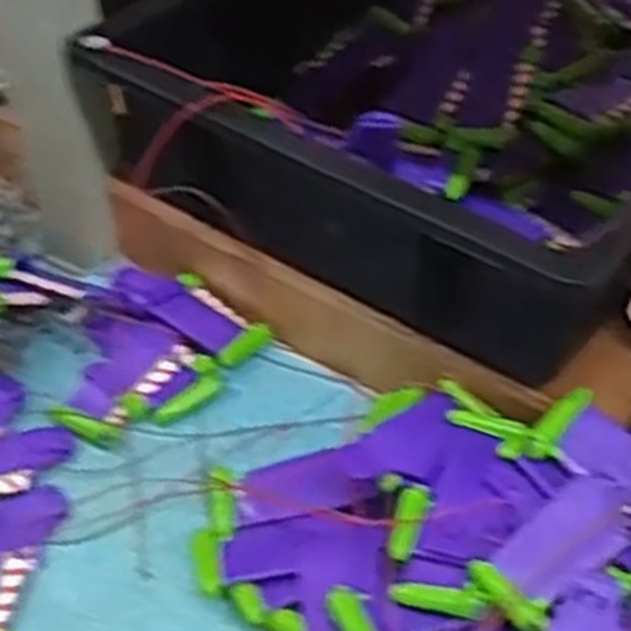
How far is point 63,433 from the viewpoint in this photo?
58.9cm

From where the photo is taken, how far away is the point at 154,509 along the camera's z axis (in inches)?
21.72

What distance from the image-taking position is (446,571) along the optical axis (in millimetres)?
470

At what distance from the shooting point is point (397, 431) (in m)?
0.53

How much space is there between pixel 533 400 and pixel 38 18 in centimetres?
31.8

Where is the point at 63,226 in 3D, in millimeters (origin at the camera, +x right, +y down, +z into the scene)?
(-150, -53, 693)

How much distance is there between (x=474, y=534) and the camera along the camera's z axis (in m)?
0.48

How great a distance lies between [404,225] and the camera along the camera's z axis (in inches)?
19.43

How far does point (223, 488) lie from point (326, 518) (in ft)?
0.20

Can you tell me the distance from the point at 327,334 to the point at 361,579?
0.523 ft

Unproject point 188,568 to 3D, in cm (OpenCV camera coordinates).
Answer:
(-5.9, 12.1, 52.3)

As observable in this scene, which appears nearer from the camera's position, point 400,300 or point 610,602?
point 610,602

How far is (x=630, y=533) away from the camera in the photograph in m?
0.46

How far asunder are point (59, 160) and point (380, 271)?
0.23 m

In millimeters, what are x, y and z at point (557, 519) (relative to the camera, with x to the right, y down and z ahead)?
(109, 92, 474)

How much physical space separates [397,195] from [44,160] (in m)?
0.26

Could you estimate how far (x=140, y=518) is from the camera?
1.800ft

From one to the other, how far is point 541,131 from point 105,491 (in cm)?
31.4

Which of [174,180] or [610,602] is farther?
[174,180]

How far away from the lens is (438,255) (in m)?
0.49
